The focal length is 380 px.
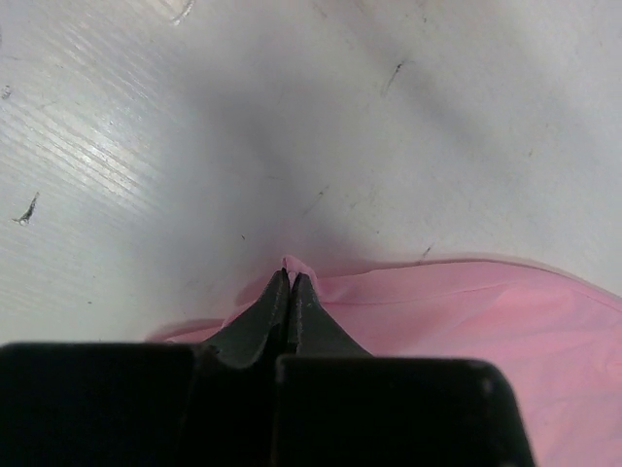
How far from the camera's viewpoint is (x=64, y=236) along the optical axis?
0.14 metres

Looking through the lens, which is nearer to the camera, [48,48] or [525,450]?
[525,450]

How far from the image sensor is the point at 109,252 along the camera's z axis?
149 millimetres

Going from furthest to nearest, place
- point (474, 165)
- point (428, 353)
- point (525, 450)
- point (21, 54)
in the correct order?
1. point (428, 353)
2. point (474, 165)
3. point (21, 54)
4. point (525, 450)

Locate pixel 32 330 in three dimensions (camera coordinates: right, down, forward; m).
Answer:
(-0.114, 0.039, 0.154)

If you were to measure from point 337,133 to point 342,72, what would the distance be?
23 mm

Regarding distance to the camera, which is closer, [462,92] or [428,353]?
[462,92]

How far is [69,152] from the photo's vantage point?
131 millimetres

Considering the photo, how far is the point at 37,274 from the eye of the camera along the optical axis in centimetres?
14.5

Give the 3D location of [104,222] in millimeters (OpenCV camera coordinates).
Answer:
(-78, -5, 143)

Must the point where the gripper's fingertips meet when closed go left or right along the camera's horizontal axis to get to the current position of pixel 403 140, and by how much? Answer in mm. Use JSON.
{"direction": "right", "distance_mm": 45}

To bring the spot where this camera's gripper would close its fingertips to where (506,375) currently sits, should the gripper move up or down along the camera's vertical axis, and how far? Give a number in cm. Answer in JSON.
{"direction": "down", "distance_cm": 7.3}

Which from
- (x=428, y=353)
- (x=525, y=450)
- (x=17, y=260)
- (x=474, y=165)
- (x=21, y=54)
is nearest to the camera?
(x=525, y=450)

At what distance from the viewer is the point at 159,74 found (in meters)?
0.13

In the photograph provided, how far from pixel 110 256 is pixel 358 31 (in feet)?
0.42

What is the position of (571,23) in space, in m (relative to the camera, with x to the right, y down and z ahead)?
(0.108, -0.087, 0.155)

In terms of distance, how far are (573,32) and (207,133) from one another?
0.16m

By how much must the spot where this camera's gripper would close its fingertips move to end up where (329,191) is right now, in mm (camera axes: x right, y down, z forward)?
(14, -37, 11)

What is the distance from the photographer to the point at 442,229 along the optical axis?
183 mm

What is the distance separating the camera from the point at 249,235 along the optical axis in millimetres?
160

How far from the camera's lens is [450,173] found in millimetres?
171

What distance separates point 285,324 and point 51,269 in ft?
0.35

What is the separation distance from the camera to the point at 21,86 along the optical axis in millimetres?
119

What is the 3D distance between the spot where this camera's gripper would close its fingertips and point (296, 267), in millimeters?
22

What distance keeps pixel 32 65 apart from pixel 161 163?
0.05 metres

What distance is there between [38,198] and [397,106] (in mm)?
138
